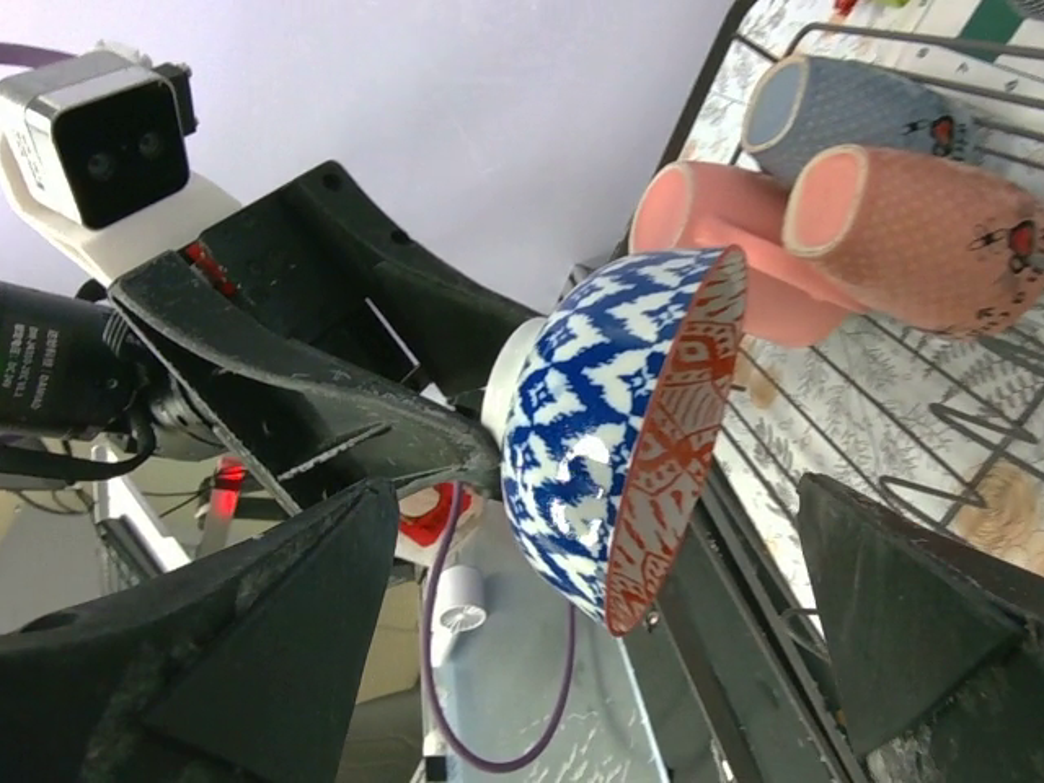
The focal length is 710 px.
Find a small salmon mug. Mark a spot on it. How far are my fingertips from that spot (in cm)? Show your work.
Where the fingertips would meet: at (596, 486), depth ≈ 14.9 cm
Small salmon mug: at (927, 235), depth ≈ 25.2 cm
Forward = object depth − fingertip depth = 25.2 − 14.9 = 10.3 cm
Right of the fingertips ≈ 11.8 cm
Down from the fingertips ≈ -7.7 cm
Straight-line distance = √(forward² + right² + down²) = √(10.3² + 11.8² + (-7.7)²) = 17.5 cm
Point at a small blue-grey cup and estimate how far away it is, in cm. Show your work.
Pixel: (826, 101)
Edge pixels: (742, 128), (944, 98)
Apparent size = √((944 − 742)² + (128 − 98)²) = 204 px
Real size ≈ 8.8 cm
Depth = focal length × real size / apparent size = 710 × 8.8 / 204 = 30.6 cm
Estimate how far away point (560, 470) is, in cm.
16.3
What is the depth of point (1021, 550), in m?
0.281
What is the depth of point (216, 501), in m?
0.821
